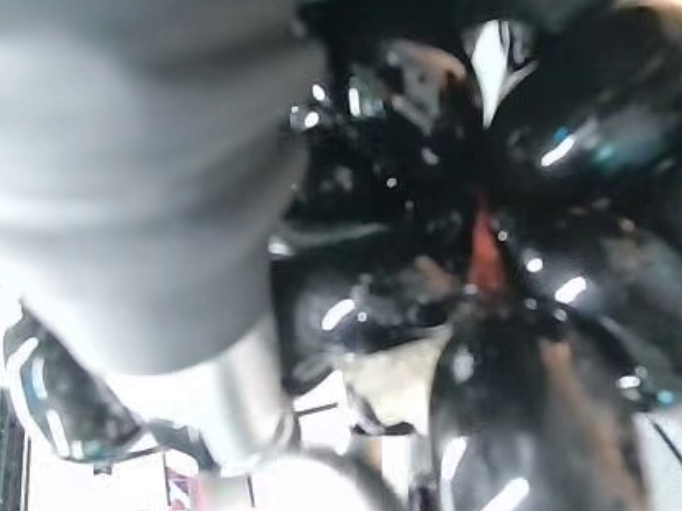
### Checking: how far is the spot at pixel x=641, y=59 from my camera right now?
roughly 0.071 m

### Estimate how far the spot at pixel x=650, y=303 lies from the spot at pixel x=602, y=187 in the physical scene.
roughly 0.018 m

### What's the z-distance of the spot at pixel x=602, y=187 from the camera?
roughly 0.075 m

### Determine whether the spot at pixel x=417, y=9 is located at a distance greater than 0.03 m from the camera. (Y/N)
Y

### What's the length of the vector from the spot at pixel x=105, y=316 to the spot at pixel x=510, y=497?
roughly 0.055 m

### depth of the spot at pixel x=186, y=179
roughly 0.052 m

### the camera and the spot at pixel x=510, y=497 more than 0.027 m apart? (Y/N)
Y

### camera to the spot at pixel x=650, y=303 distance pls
roughly 0.068 m

